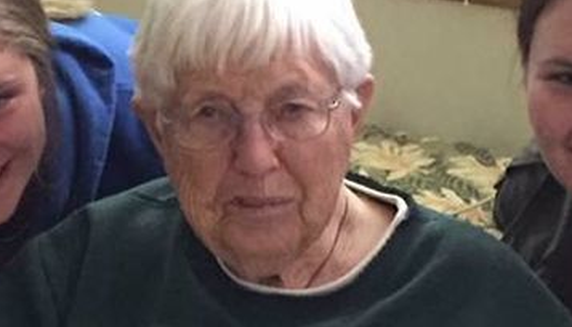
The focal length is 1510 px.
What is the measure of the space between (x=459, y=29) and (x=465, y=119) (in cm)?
17

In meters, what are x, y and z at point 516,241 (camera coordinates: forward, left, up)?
(1.69, -0.26, -0.09)

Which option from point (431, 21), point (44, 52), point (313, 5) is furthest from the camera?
point (431, 21)

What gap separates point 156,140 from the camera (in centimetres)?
146

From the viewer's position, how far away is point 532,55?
4.95ft

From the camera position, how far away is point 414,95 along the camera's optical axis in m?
2.77

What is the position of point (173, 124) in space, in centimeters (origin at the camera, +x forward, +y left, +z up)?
(141, 10, 4)

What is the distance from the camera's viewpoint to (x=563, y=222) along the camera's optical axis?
5.41 ft

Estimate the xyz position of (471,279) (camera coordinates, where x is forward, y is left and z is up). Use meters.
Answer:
(1.45, -0.18, -0.11)

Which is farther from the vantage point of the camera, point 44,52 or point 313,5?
point 44,52

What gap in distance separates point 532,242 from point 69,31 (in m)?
0.58

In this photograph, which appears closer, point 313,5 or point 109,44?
point 313,5

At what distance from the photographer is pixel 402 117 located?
278 cm

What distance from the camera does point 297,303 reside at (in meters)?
1.46

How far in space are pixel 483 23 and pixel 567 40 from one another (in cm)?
124

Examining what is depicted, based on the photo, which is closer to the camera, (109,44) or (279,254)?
(279,254)

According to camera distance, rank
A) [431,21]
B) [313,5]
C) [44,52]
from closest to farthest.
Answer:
1. [313,5]
2. [44,52]
3. [431,21]

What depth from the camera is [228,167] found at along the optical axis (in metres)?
1.40

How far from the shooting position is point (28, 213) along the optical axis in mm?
1716

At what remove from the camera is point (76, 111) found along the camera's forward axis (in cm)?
171

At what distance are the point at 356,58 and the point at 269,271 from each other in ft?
0.74

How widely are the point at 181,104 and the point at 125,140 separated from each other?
1.32 ft

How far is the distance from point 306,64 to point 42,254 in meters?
0.35
